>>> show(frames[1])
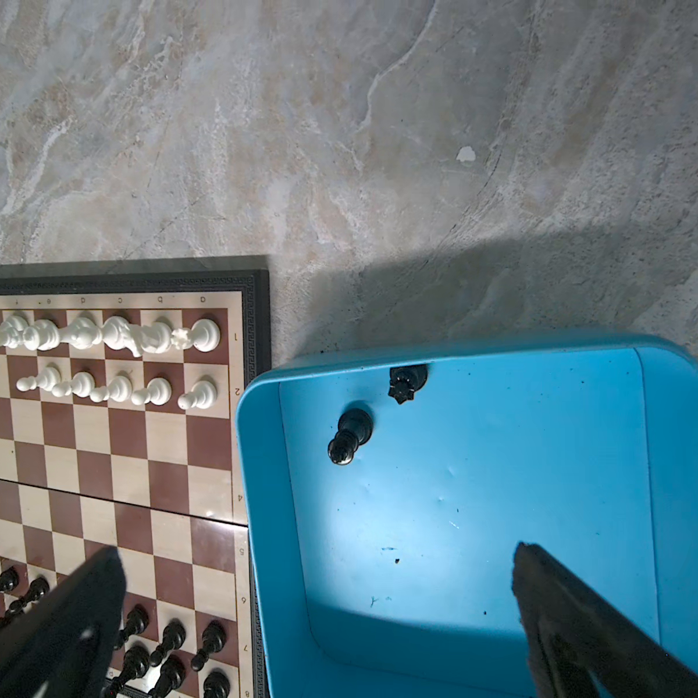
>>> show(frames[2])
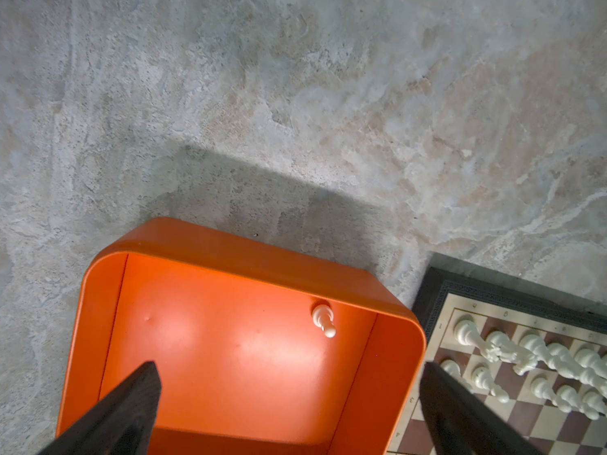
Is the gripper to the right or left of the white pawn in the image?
Left

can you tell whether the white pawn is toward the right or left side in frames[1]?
Left

